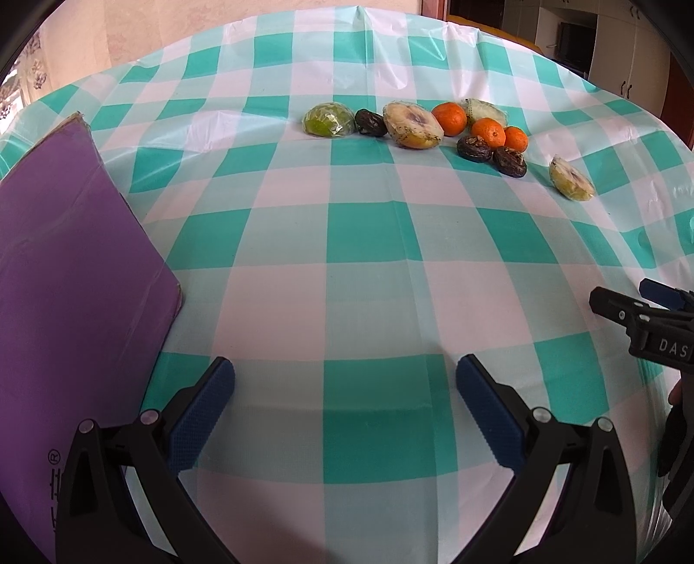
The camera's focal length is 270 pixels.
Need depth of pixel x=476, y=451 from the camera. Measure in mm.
The camera is 91 mm from pixel x=476, y=451.

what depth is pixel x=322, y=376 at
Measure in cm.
I'd say 11.4 cm.

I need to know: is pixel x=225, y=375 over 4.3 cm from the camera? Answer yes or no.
yes

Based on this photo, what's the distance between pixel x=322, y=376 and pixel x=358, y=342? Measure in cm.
They're about 2.3 cm apart.

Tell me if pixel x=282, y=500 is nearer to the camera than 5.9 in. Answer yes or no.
yes

